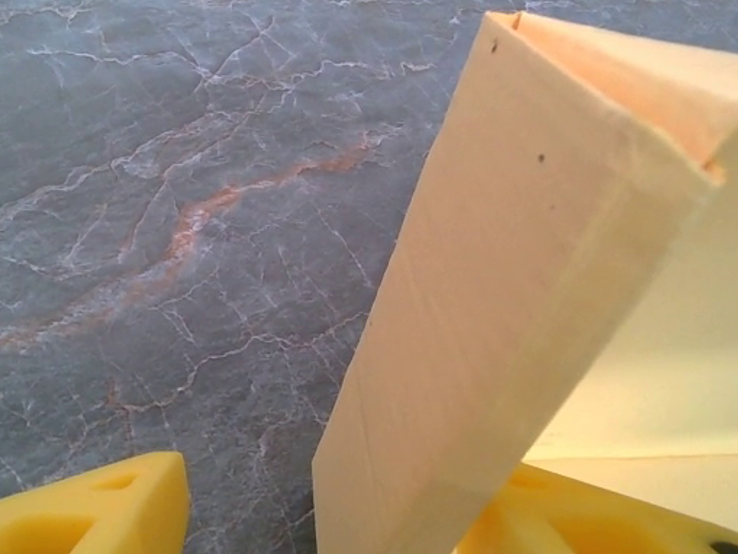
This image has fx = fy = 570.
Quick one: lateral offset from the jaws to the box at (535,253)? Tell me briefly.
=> For the box at (535,253): 2.2 centimeters right.
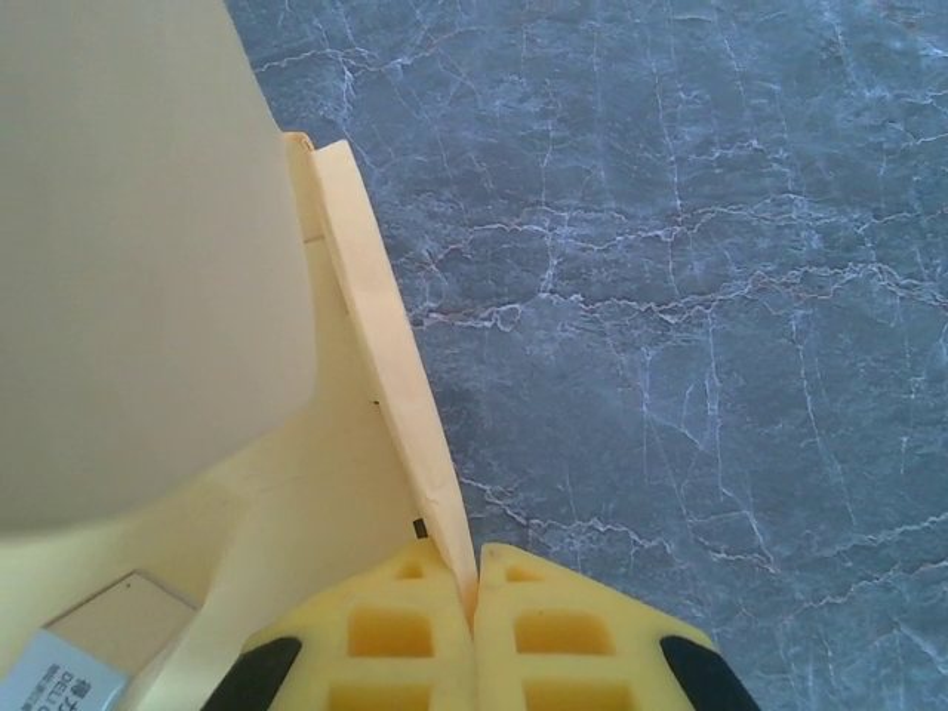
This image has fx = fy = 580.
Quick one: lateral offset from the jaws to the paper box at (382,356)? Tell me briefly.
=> For the paper box at (382,356): 1.6 centimeters left.
